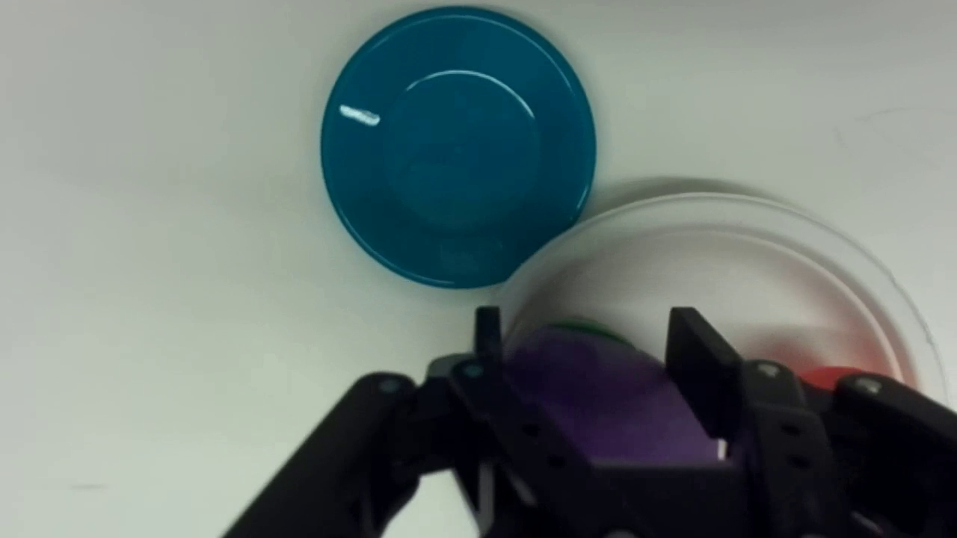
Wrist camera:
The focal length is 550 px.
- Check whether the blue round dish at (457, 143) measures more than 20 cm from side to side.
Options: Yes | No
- No
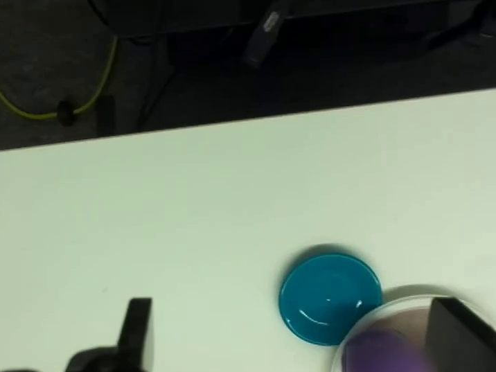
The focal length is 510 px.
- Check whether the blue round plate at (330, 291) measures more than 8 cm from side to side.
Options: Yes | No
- Yes
